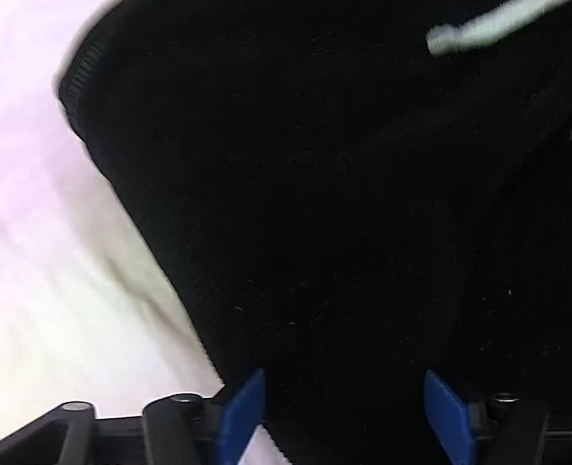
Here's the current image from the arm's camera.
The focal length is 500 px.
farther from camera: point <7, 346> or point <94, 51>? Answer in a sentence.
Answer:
Point <7, 346> is more distant.
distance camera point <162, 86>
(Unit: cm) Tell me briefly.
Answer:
Looks like 17.5 centimeters.
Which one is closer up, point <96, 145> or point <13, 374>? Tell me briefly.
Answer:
Should be point <96, 145>.
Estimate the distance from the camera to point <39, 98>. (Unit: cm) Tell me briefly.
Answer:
29.4 centimeters or so.
